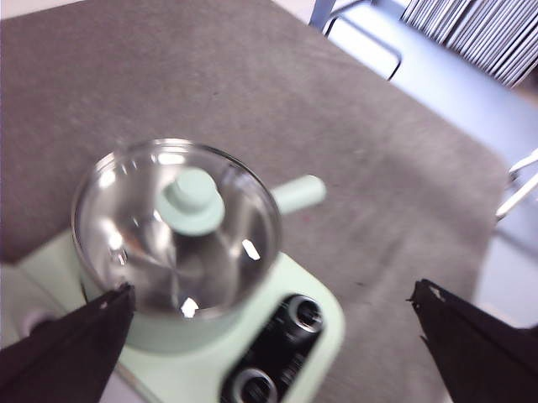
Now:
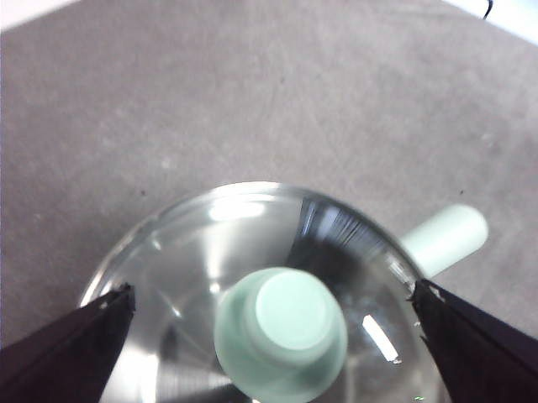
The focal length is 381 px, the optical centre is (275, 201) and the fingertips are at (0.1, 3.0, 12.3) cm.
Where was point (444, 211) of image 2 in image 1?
[301, 178]
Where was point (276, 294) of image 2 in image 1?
[188, 177]
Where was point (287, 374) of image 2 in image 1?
[190, 213]
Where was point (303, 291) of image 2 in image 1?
[202, 177]
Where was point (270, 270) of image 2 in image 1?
[187, 170]
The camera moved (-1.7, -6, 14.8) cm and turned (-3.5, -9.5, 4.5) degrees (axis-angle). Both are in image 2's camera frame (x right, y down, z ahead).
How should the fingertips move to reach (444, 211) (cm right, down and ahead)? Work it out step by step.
In image 1: (301, 178)
Lens distortion: small
Corrected for the turn = (301, 178) rotated by (3.5, 9.5, -4.5) degrees = (363, 149)
Parallax in x = 363 - 444 = -81 px
Pixels from centre = 363 - 275 = 88 px
Depth = (focal length · move right - pixels from centre · move ahead) / parallax = (381 · (-1.7) - 88 · 14.8) / (-81) = (-647.7 - 1302.4) / (-81) = -1950.1 / (-81) = 24.1 cm
Right of the camera = (x - centre x) · depth / focal length = (444 - 275) · 24.1 / 381 = 10.7 cm
Down from the camera = (y - centre y) · depth / focal length = (211 - 201) · 24.1 / 381 = 0.6 cm
Offset = (right, down, depth) - fingertips = (10.7, 0.6, 24.1) - (0.1, 3.0, 12.3) = (10.6, -2.4, 11.8) cm
Would the fingertips close on that exact spot? no
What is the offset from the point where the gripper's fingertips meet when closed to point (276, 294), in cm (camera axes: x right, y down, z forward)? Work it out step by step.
In image 1: (188, 177)
Lens distortion: small
Corrected for the turn = (188, 177) rotated by (3.5, 9.5, -4.5) degrees = (250, 159)
Parallax in y = 159 - 294 = -135 px
Pixels from centre = 159 - 201 = -42 px
Depth = (focal length · move down - pixels from centre · move ahead) / parallax = (381 · (-6) - (-42) · 14.8) / (-135) = (-2286 - (-621.6)) / (-135) = -1664.4 / (-135) = 12.3 cm
Right of the camera = (x - centre x) · depth / focal length = (276 - 275) · 12.3 / 381 = 0.0 cm
Down from the camera = (y - centre y) · depth / focal length = (294 - 201) · 12.3 / 381 = 3.0 cm
Offset = (right, down, depth) - fingertips = (0.0, 3.0, 12.3) - (0.1, 3.0, 12.3) = (-0.1, 0.0, 0.0) cm
Would the fingertips close on that exact spot? yes
